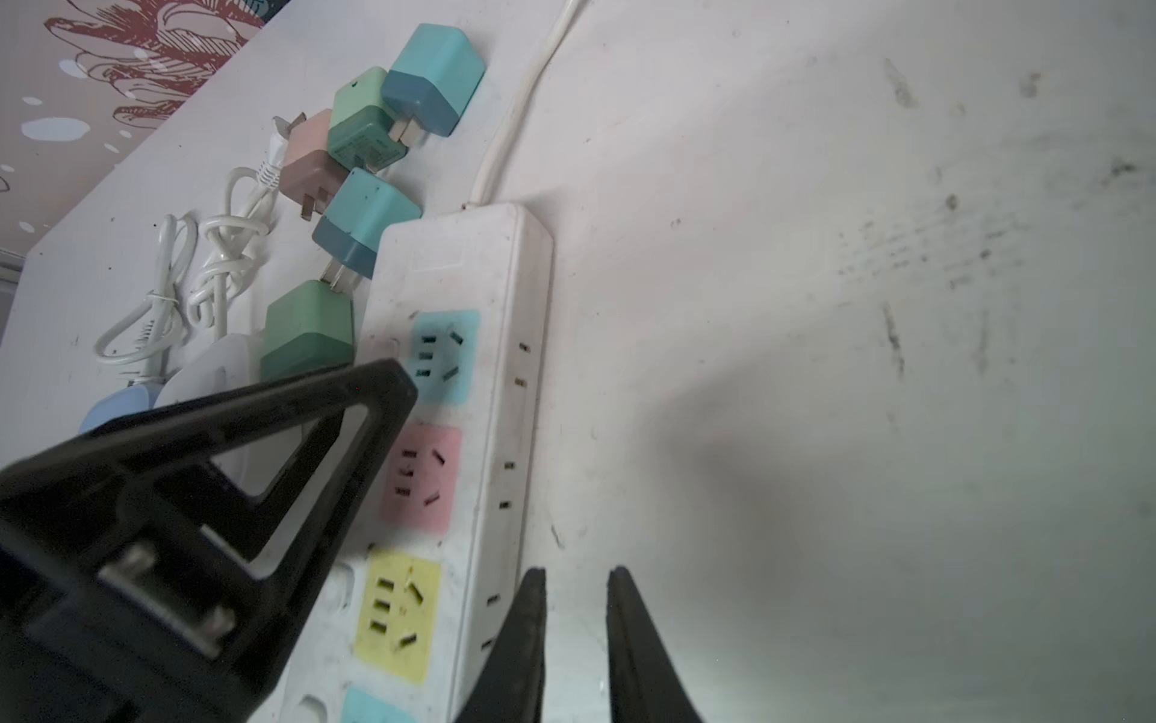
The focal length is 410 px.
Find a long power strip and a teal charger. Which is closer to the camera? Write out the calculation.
Long power strip: at (415, 598), depth ~ 13.6 cm
Teal charger: at (367, 206), depth ~ 20.9 cm
Compare the depths: 13.6 < 20.9
Closer to the camera: long power strip
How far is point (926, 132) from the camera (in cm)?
13.3
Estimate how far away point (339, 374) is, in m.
0.12
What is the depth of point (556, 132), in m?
0.20
